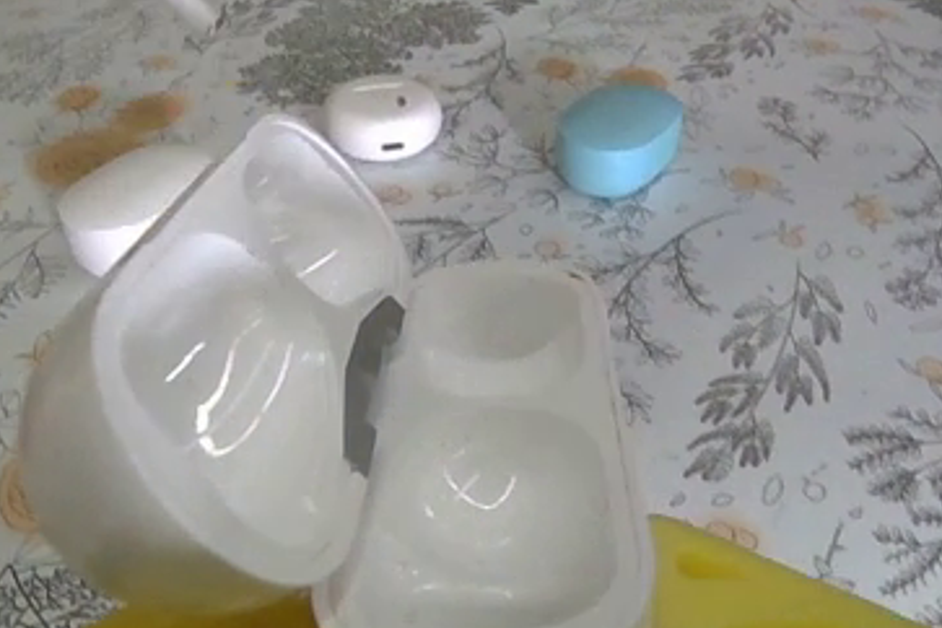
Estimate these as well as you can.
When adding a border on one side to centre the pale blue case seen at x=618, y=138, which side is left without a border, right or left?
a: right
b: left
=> b
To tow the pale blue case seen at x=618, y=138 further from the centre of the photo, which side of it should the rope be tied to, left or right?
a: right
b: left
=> a
